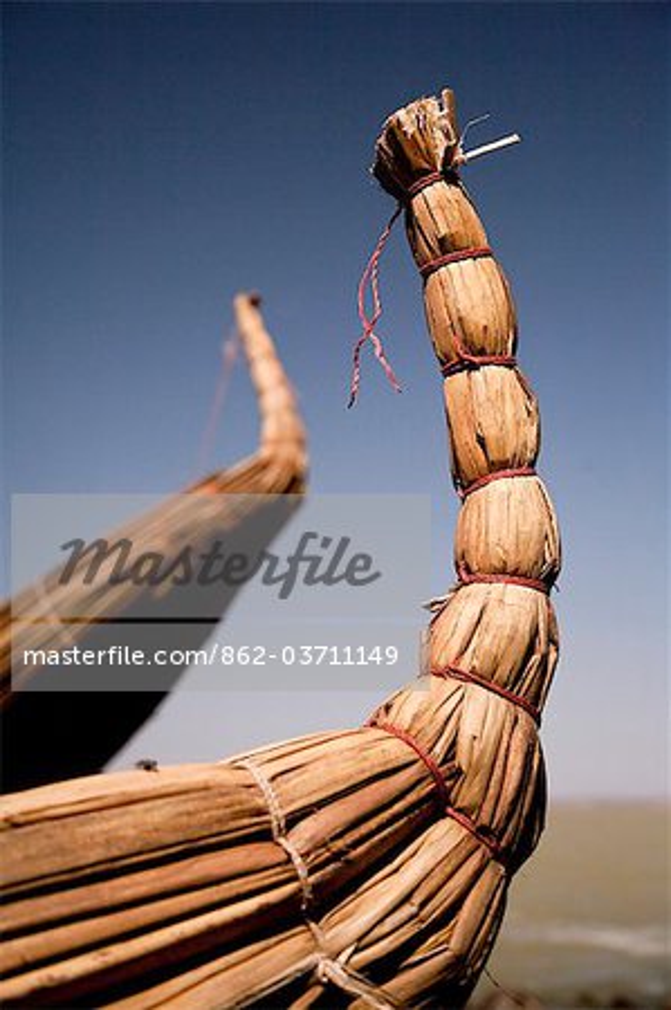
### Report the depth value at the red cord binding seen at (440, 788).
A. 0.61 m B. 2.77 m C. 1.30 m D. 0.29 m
C.

